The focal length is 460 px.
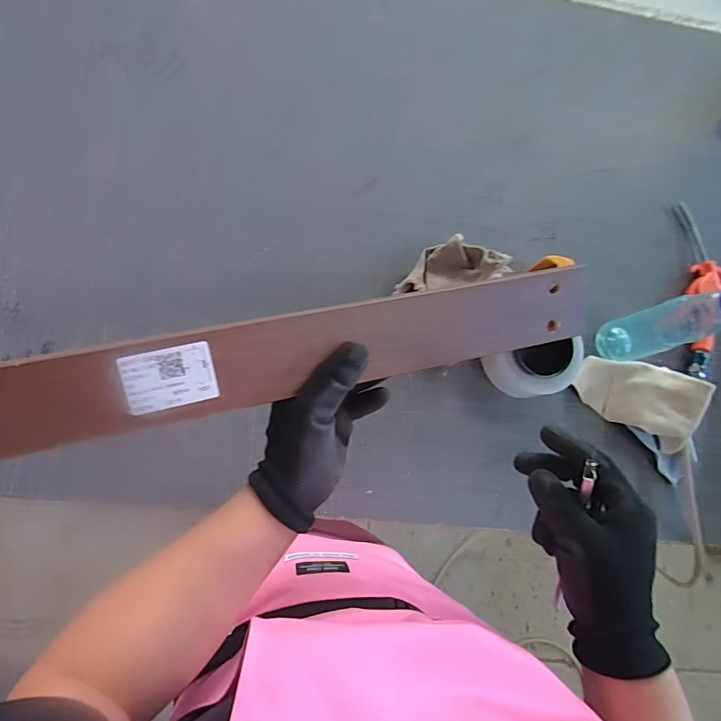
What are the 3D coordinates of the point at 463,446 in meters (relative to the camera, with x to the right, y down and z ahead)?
(0.138, 0.123, 0.641)

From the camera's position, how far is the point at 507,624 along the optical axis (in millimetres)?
1250

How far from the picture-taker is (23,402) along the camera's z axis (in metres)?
0.263

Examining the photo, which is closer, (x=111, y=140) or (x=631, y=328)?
(x=111, y=140)

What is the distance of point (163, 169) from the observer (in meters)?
0.619

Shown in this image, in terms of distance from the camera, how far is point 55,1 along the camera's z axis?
24.53 inches

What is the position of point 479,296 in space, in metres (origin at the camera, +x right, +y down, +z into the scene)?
(0.092, -0.047, 0.385)

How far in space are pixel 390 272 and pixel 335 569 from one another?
40.7cm

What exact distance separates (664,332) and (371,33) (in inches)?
22.81

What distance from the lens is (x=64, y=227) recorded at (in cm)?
57.2

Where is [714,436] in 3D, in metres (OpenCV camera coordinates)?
(0.577, 0.133, 0.816)

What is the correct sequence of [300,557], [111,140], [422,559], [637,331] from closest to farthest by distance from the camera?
[300,557]
[111,140]
[637,331]
[422,559]

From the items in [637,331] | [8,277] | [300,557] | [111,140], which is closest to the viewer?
[300,557]

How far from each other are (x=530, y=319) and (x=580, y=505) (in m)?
0.157

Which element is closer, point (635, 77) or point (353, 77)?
point (353, 77)

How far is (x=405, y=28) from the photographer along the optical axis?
73.8cm

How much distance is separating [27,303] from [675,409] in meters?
0.864

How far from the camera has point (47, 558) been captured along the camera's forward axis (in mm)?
1041

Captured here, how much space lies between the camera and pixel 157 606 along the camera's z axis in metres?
0.262

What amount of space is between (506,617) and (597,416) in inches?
34.10

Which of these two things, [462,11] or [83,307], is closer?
[83,307]

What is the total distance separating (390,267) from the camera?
66.1 centimetres

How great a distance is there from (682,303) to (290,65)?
0.594m
